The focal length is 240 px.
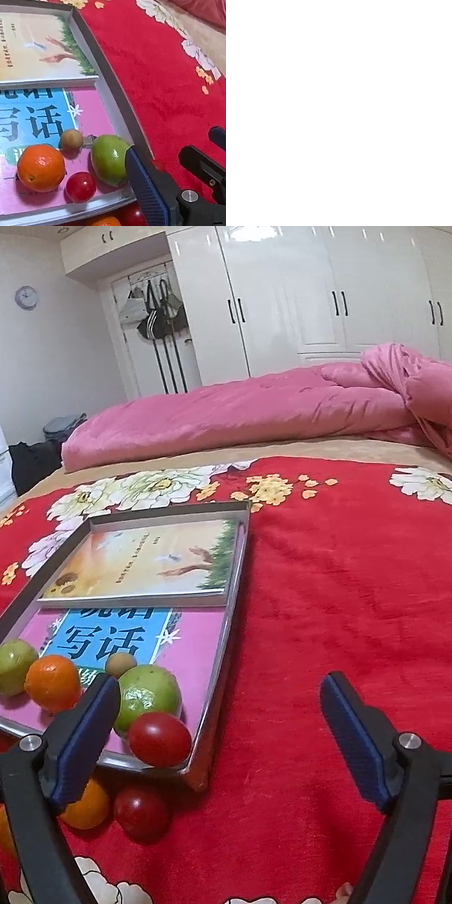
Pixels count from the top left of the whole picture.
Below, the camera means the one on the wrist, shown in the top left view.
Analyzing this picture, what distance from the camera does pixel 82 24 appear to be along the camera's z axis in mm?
343

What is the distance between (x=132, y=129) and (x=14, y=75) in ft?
0.486

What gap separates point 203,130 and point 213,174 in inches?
8.33

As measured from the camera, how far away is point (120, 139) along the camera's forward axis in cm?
23.8

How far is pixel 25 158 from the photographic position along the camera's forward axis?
0.178m

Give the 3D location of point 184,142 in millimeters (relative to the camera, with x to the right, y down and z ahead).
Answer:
(106, 44, 333)

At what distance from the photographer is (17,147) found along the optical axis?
212 mm

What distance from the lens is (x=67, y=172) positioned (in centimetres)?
22.5

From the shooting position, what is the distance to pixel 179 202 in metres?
0.084

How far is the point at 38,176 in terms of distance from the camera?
17.3cm

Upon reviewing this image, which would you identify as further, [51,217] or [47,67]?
[47,67]

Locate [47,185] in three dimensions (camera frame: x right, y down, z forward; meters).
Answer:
(-0.050, 0.059, 0.178)

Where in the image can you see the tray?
[92, 49]

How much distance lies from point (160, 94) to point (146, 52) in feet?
0.285

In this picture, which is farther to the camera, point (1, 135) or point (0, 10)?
point (0, 10)

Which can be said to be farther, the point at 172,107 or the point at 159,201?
the point at 172,107

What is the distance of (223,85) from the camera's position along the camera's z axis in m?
0.468

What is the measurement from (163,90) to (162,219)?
1.008 ft
